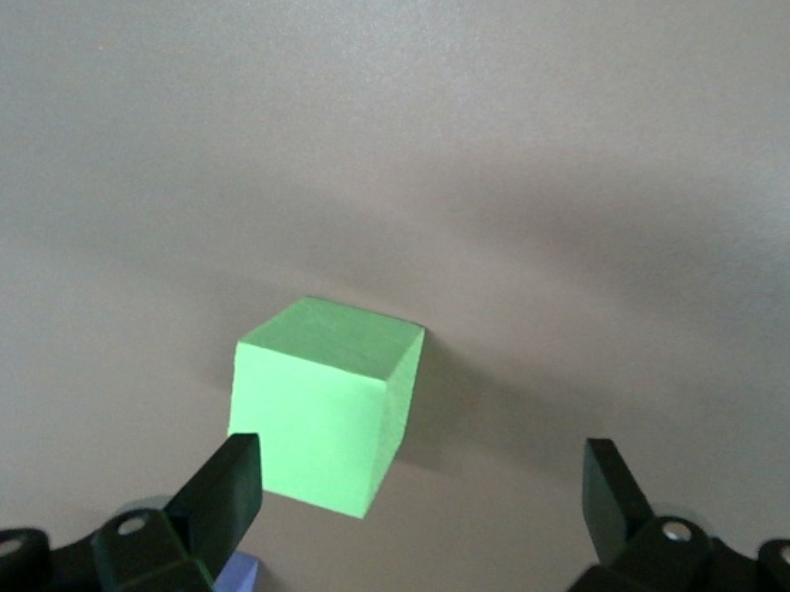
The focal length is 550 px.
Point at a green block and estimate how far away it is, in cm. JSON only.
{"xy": [326, 373], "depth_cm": 20.2}
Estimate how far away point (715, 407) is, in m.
0.249
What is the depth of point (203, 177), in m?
0.254
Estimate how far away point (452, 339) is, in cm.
25.8
